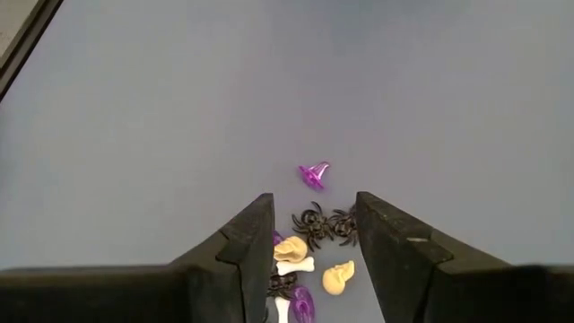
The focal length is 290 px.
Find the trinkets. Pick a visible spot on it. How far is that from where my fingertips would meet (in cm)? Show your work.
Where the fingertips would meet: at (314, 212), depth ≈ 10.9 cm
Trinkets: at (294, 267), depth ≈ 19.1 cm
Ahead = object depth - fingertip depth = 19.1 - 10.9 = 8.2 cm
Right of the fingertips ≈ -0.5 cm
Down from the fingertips ≈ 5.0 cm
Total distance = √(ahead² + right² + down²) = √(8.2² + (-0.5)² + 5.0²) = 9.6 cm
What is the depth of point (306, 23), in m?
0.260
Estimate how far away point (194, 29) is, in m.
0.264
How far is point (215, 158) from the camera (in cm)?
22.3
